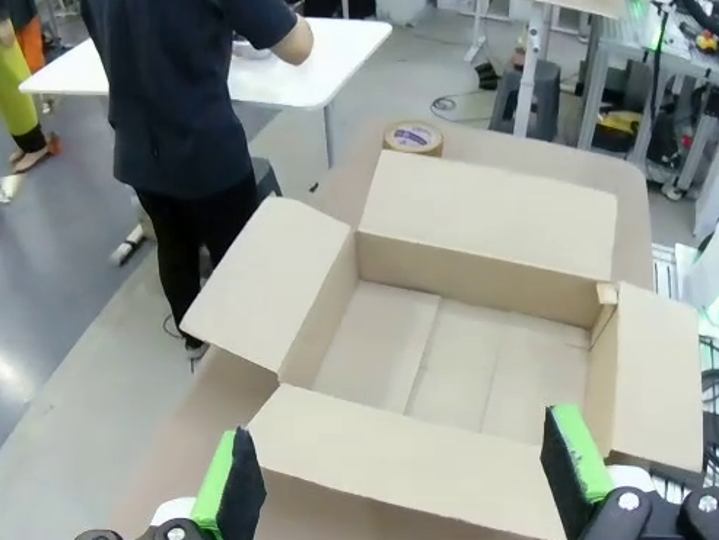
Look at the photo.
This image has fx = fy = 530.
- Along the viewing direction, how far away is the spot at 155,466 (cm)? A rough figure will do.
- I'd say 58 centimetres.
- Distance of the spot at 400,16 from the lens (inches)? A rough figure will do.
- About 151 inches from the camera.
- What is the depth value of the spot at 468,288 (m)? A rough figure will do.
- The camera is 0.72 metres from the spot at 468,288.
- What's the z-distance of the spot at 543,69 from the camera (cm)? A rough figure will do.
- I'd estimate 236 centimetres.
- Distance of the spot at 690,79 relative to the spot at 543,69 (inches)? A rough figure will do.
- 34 inches
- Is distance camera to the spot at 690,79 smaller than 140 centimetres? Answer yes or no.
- No.
